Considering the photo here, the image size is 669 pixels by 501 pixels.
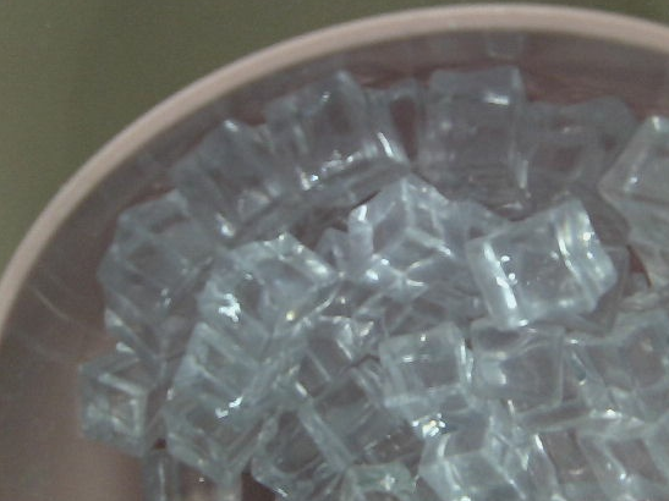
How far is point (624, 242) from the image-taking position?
0.422ft

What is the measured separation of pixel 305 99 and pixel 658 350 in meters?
0.10

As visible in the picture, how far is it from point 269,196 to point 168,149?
2.5 cm

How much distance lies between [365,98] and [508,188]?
0.04 m

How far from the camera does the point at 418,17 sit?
81mm

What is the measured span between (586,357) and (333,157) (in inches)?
3.19

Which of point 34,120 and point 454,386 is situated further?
point 34,120

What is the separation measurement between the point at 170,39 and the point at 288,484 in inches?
5.58

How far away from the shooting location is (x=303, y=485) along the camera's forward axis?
0.548 ft

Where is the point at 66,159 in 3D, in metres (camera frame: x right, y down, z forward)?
(-0.092, -0.031, 0.196)

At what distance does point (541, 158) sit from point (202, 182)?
0.07 m

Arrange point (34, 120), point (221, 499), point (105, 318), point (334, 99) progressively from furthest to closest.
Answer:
1. point (34, 120)
2. point (221, 499)
3. point (105, 318)
4. point (334, 99)

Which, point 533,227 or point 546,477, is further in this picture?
point 546,477

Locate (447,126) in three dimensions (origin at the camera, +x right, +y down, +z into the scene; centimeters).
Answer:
(2.5, -2.7, 12.2)

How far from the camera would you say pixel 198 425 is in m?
0.14

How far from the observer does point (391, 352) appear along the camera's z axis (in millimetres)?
148

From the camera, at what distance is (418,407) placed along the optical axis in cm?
15.2

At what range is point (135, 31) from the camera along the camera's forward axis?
0.588 ft

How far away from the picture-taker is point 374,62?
0.11 metres

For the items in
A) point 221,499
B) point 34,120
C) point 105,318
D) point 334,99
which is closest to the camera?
point 334,99

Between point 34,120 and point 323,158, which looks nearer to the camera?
point 323,158

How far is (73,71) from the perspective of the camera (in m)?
0.18

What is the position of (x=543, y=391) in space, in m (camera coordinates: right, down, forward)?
(0.054, 0.037, 0.146)
